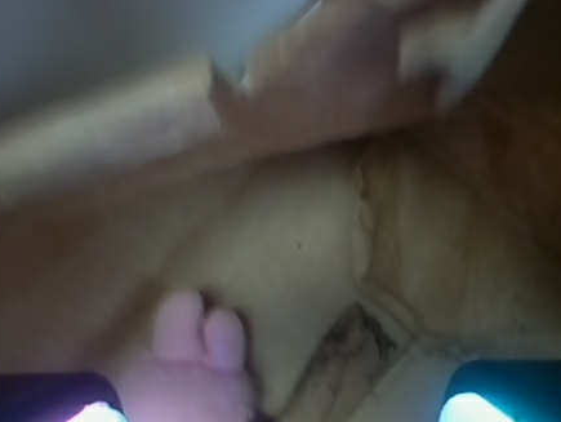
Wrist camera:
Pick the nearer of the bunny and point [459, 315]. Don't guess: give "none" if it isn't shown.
the bunny
